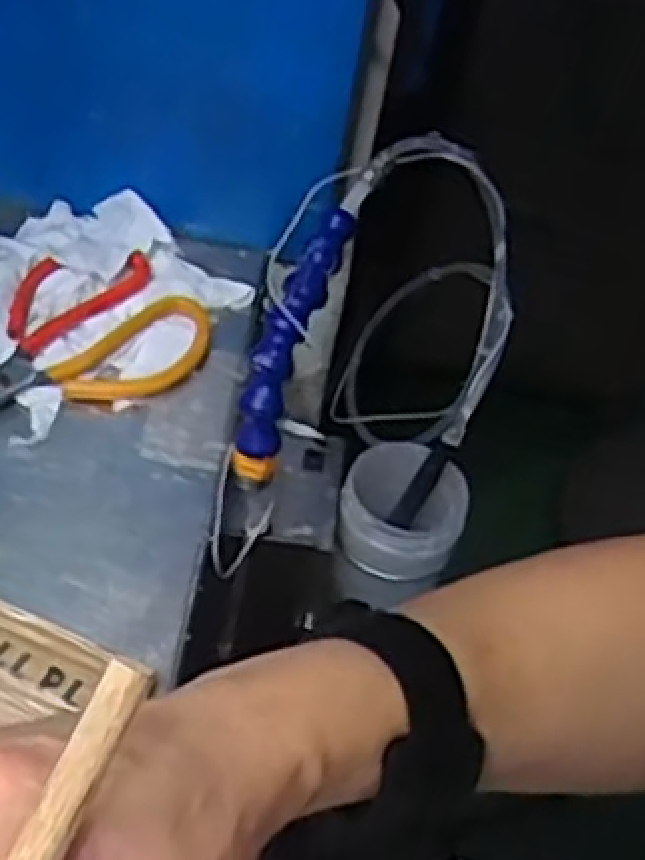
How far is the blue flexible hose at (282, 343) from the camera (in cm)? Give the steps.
Edge pixels: (337, 207), (244, 479)
Real size ≈ 15.1 cm
Apparent size = √((337 − 244)² + (479 − 207)²) = 287 px
Focal length ≈ 1140 px
Depth = focal length × real size ÷ apparent size = 1140 × 15.1 ÷ 287 = 60.0 cm
